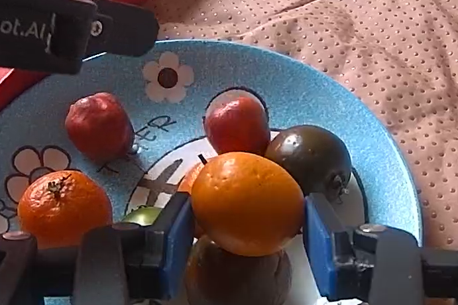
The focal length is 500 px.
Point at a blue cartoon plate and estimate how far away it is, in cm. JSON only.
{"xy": [167, 90], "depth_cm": 26.1}
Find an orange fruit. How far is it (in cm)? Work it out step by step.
Position in the image: (248, 201)
Edge pixels: (212, 237), (282, 167)
Size in the image = √((282 − 212)² + (237 − 167)²) = 99 px
Real size ≈ 2.7 cm
Depth = focal length × real size ÷ size in the image = 500 × 2.7 ÷ 99 = 13.6 cm
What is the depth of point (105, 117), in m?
0.223
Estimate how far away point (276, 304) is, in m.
0.171
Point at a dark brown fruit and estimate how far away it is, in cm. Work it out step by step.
Position in the image: (310, 153)
Edge pixels: (284, 130), (345, 189)
Size in the image = √((345 − 284)² + (189 − 130)²) = 85 px
Real size ≈ 3.6 cm
Depth = focal length × real size ÷ size in the image = 500 × 3.6 ÷ 85 = 21.2 cm
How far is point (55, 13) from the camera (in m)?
0.114
